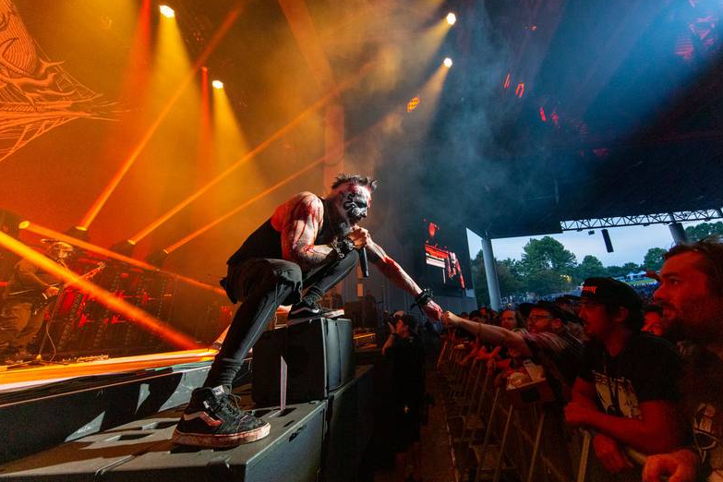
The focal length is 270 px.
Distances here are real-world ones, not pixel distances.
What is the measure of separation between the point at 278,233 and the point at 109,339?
6.43 m

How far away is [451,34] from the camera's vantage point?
28.1ft

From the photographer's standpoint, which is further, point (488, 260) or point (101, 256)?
point (488, 260)

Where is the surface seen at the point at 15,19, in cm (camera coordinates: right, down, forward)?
(-496, -316, 380)

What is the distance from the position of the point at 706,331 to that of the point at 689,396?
29cm

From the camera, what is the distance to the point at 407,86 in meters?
9.41

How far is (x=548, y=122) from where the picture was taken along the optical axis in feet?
32.5

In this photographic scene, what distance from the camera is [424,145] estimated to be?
11383 millimetres

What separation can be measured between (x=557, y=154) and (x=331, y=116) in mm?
8779

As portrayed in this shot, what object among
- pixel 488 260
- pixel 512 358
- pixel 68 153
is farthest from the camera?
pixel 488 260

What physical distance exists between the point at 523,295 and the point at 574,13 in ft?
90.8

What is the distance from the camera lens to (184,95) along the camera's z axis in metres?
6.63

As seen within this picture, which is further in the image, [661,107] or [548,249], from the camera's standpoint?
[548,249]

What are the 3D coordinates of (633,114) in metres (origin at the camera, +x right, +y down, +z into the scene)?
(9.32, -4.31, 9.32)

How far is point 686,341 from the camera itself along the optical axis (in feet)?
4.14

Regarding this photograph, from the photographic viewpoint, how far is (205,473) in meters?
0.81

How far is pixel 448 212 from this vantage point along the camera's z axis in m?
14.7

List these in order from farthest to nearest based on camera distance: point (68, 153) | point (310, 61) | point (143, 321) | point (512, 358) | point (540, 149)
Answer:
point (540, 149) > point (310, 61) > point (143, 321) > point (68, 153) > point (512, 358)

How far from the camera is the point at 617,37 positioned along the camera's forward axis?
6.99 m

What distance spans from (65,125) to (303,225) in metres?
6.38

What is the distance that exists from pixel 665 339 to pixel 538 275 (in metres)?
37.3

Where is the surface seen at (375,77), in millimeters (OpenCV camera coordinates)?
(437, -5299, 8723)

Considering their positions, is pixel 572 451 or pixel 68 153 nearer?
pixel 572 451
